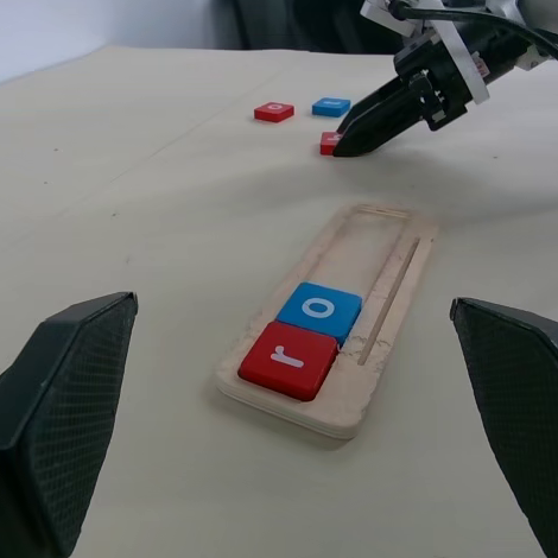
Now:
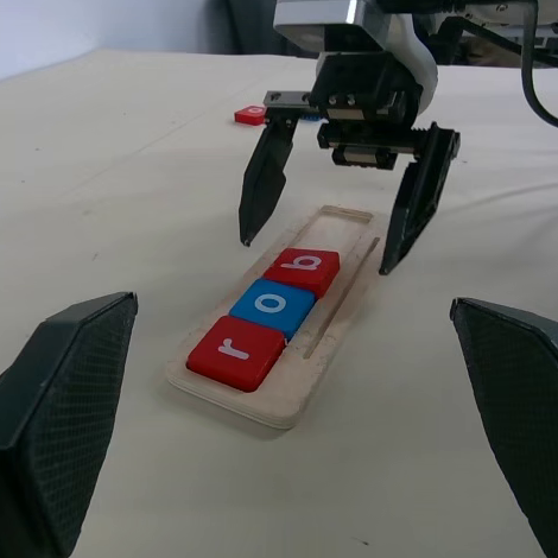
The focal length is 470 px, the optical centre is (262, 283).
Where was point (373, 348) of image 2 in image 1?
[427, 353]
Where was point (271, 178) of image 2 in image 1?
moved
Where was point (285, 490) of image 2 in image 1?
[356, 505]
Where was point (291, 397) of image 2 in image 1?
[350, 406]
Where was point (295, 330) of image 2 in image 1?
[346, 336]
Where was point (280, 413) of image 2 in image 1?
[342, 423]
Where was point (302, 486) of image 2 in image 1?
[373, 500]
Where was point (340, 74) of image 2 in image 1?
moved
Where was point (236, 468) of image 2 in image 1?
[303, 482]
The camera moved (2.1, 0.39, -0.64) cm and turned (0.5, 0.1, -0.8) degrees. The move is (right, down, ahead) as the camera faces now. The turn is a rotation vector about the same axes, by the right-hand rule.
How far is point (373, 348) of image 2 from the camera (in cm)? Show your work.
Match in image 1: (427, 353)
Lens distortion: small
With the camera's turn undone = (427, 353) rotated by (-0.5, -0.1, 0.8) degrees = (425, 359)
Parallax in x = 425 − 373 = 52 px
Pixels from centre = 425 − 262 = 163 px
Depth = (focal length × move right − pixels from centre × move ahead) ÷ parallax = (470 × 2.1 − 163 × (-0.64)) ÷ 52 = (987 − (-104.32)) ÷ 52 = 1091.32 ÷ 52 = 21.0 cm
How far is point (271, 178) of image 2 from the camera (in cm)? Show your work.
Match in image 1: it moved, so can't triangulate
Depth by eye ≈ 26.2 cm
